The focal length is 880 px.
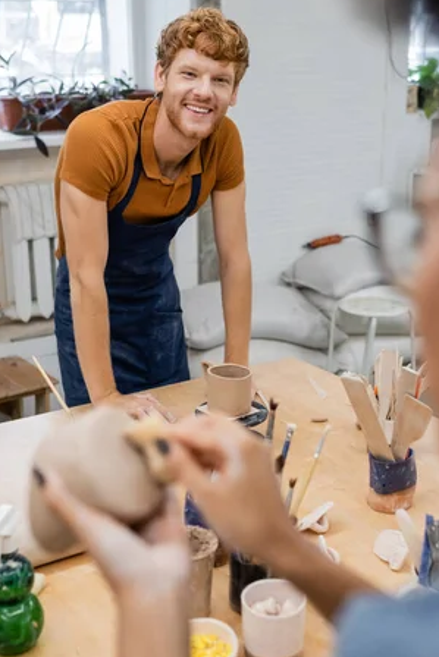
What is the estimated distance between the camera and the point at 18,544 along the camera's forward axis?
1401 mm

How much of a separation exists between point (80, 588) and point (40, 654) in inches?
6.8

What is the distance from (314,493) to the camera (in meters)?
1.71

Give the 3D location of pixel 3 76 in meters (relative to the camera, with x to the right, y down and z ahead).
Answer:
(-0.93, -1.09, 3.79)

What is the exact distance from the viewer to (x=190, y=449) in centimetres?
91

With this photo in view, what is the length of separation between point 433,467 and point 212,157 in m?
1.01

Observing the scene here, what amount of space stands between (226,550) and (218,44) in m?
1.22

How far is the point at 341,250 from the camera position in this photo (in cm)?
427

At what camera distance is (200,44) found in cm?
210

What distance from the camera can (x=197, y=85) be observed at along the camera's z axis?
212 centimetres

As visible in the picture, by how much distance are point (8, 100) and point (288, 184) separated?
1.42 meters

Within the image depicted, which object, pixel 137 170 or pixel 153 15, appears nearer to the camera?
pixel 137 170

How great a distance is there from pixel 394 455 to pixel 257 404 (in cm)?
45

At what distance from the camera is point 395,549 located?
58.8 inches

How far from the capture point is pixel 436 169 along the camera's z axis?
0.60 meters

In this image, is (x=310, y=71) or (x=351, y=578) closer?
(x=351, y=578)

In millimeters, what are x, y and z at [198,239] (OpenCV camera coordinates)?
(-96, -416, 4126)

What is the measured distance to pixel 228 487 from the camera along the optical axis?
90 centimetres

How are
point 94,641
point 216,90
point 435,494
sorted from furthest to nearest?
point 216,90, point 435,494, point 94,641

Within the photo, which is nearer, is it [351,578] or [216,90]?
[351,578]

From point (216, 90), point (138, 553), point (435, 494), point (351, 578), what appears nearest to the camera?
point (138, 553)

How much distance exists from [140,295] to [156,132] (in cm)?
46

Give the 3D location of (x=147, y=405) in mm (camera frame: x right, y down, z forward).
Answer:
(-162, 174, 1988)
